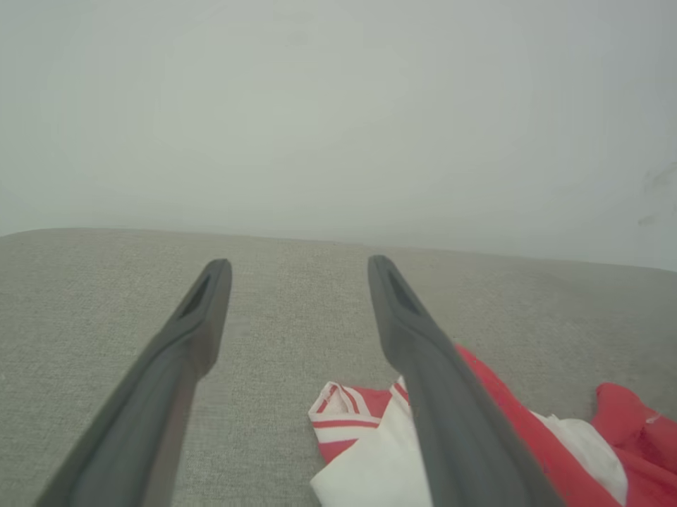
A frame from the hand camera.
**depth from camera for the surface at <50, 22>
Give it in centimeters. Format: JSON**
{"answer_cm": 45.7}

**What is the distance between the camera and the garment located at <354, 423>? Give it in centimeters. Format: JSON**
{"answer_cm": 22.8}

**The surface at <197, 155> or the surface at <620, 441>, which one's closer? Format: JSON**
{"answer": "surface at <620, 441>"}

**Is the surface at <326, 284> at less than 20 cm from the camera? Format: JSON**
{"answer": false}

**camera to the surface at <75, 403> distance pls
Give it in centimeters. Format: JSON**
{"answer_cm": 22.5}

**How far into the scene is the surface at <336, 239>, counting from the camera? Give it in centimeters. Format: JSON**
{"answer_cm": 68.2}

**how far is it the garment located at <354, 423> to the surface at <336, 239>
Give it in centimeters. Format: JSON**
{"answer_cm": 47.5}

**Tell me the distance from the camera to the surface at <373, 234>. Give it in centimeters. Format: JSON**
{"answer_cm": 68.6}

